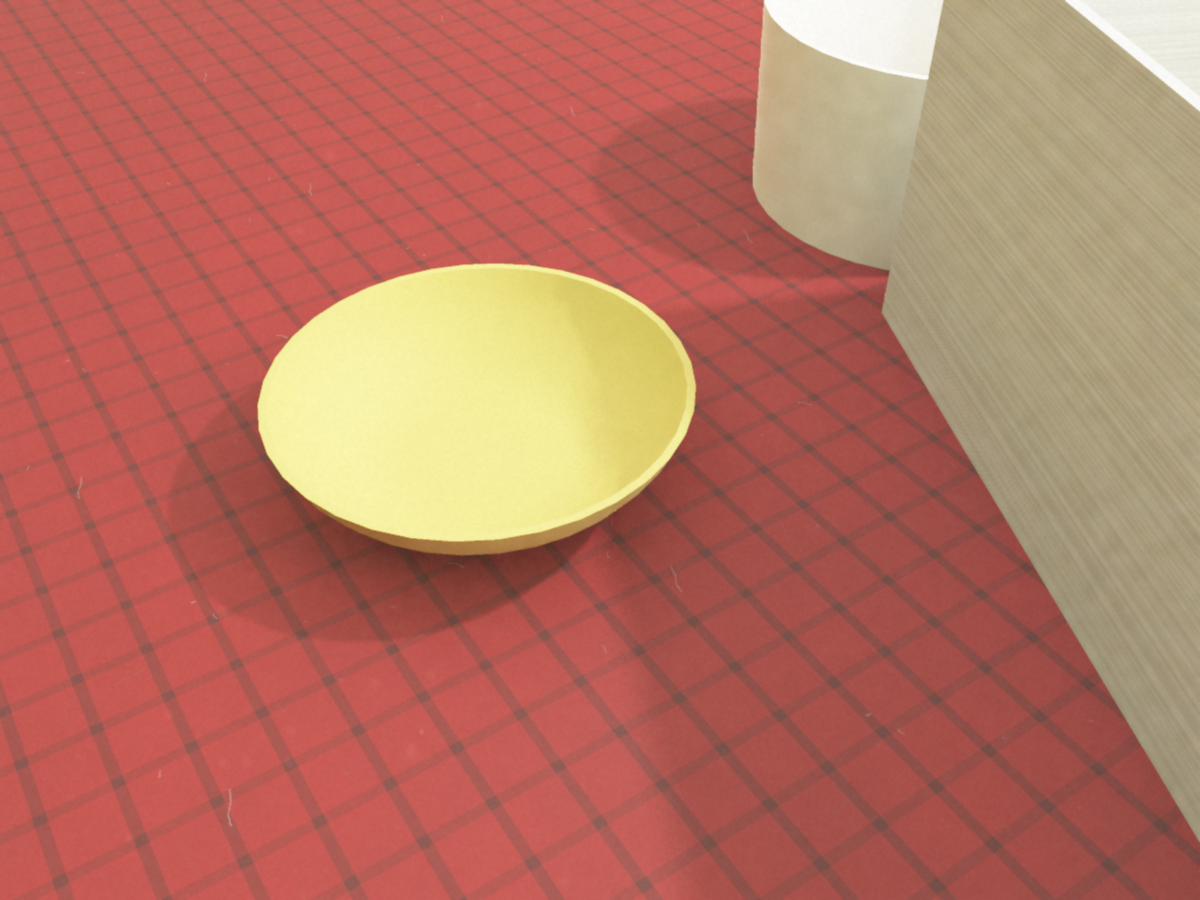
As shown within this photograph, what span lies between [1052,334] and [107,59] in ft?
1.980

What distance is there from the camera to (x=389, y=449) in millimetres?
447

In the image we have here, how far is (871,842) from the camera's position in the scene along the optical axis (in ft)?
1.083

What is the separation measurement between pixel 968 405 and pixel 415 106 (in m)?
0.383

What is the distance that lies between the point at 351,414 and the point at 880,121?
257mm

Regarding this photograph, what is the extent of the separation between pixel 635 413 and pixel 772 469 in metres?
0.057

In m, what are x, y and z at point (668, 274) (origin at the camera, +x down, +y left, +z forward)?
(-0.082, -0.032, 0.544)

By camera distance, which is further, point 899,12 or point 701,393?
point 899,12

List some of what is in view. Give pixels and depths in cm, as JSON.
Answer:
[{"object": "bowl", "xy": [477, 407], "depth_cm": 46.6}]

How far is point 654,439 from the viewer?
426 millimetres

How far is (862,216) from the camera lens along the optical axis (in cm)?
53.4

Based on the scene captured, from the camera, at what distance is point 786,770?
1.139 feet

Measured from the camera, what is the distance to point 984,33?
39.9 centimetres

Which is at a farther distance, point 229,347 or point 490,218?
point 490,218

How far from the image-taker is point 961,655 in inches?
14.92

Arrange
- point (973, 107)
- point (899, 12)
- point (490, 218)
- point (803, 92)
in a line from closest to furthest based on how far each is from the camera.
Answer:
point (973, 107) → point (803, 92) → point (490, 218) → point (899, 12)

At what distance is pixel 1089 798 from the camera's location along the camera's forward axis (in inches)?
13.39

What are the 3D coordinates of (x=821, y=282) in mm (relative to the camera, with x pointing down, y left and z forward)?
(-78, -103, 539)
